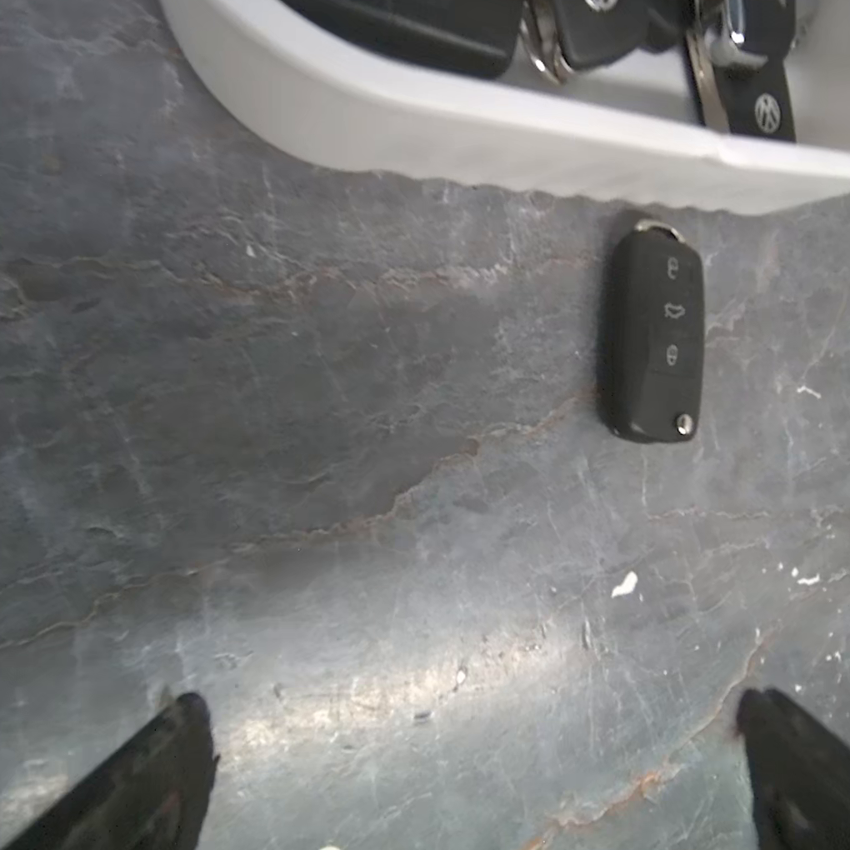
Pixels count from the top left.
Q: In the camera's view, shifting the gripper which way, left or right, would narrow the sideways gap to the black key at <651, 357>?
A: right
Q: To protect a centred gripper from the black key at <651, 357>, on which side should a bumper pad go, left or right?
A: right
